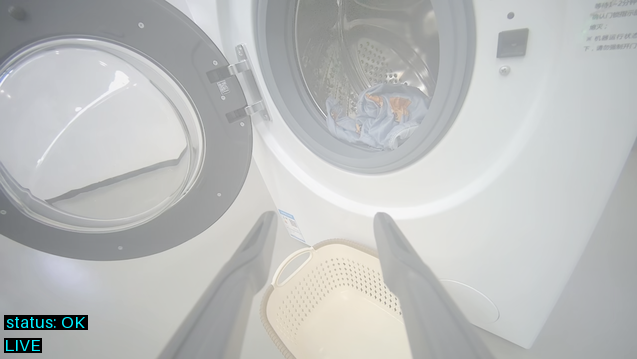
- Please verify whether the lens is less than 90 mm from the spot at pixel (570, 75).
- no
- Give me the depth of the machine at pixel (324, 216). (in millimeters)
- 552 mm
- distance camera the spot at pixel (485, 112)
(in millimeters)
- 251 mm
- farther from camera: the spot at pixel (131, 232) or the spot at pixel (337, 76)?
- the spot at pixel (337, 76)
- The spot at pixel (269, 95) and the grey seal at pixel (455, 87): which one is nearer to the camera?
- the grey seal at pixel (455, 87)
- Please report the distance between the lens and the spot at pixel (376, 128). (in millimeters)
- 430 mm
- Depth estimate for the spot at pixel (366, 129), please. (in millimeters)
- 457 mm
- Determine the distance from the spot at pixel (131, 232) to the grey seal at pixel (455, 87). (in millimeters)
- 571 mm
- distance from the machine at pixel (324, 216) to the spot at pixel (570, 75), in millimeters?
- 437 mm
